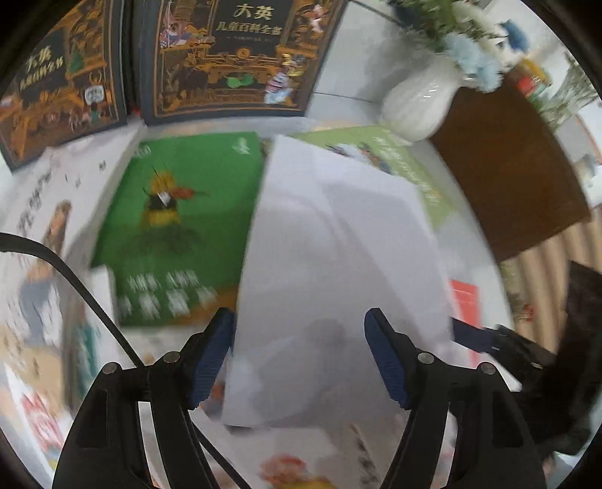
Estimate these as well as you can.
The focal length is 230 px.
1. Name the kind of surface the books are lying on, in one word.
Table
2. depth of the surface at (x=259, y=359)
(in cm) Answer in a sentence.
Looking through the camera, the surface at (x=259, y=359) is about 10.6 cm away.
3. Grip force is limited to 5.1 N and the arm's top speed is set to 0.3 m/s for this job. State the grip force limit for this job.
5.1 N
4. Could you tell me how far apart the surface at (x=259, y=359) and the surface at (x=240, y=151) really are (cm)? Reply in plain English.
Straight-line distance, the surface at (x=259, y=359) to the surface at (x=240, y=151): 14.1 cm.
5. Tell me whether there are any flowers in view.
Yes, there are flowers in view.
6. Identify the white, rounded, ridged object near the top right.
It is a vase.
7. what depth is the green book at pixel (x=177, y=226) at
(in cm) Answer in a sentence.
The green book at pixel (x=177, y=226) appears at a camera distance of 12.7 cm.
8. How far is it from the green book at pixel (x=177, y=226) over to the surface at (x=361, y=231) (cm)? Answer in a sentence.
As the crow flies, the green book at pixel (x=177, y=226) to the surface at (x=361, y=231) is 12.1 cm.
